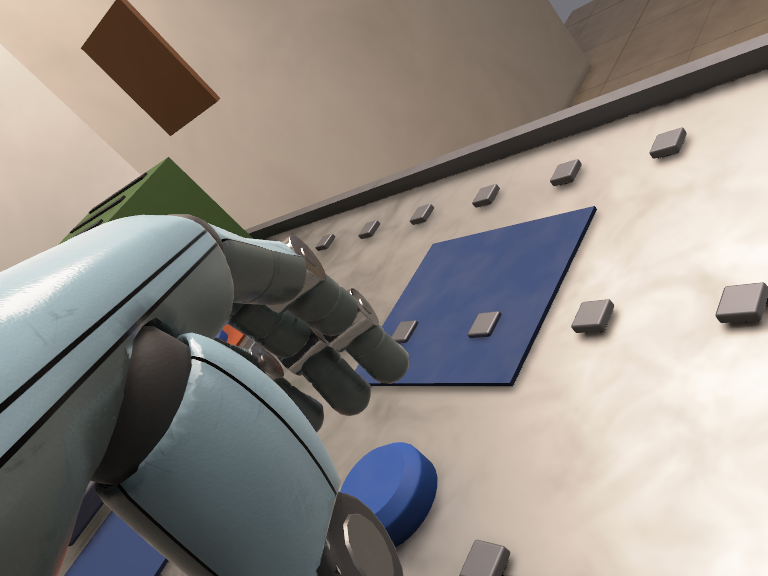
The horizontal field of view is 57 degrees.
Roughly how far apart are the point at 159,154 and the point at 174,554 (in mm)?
1979

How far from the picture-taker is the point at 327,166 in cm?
229.6

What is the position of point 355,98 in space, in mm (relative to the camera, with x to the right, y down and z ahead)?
(-97, -646, 2398)

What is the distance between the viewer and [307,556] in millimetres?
110

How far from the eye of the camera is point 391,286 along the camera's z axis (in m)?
0.742

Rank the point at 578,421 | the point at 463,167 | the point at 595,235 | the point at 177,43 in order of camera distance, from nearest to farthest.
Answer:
the point at 578,421 → the point at 595,235 → the point at 463,167 → the point at 177,43

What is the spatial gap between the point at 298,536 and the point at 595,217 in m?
0.511

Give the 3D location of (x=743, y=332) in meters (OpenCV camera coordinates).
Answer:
(0.202, 0.025, 0.395)

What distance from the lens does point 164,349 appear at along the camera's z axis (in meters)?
0.106

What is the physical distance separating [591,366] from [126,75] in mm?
1007

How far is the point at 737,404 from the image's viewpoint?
14.40 inches

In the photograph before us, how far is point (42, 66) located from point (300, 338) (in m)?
1.853

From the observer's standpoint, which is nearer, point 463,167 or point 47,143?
point 463,167

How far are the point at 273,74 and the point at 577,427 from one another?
1.986 m

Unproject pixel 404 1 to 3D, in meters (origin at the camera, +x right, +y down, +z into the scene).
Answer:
(0.075, -1.055, 2.588)

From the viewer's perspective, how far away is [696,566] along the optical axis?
12.66 inches

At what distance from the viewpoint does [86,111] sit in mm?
1841

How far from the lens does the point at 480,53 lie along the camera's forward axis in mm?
2815

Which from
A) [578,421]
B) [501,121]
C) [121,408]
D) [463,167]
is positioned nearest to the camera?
[121,408]

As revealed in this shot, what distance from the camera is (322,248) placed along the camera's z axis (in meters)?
0.960

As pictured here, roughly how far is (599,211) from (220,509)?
52.3 cm

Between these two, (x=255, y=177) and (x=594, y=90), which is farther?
(x=594, y=90)
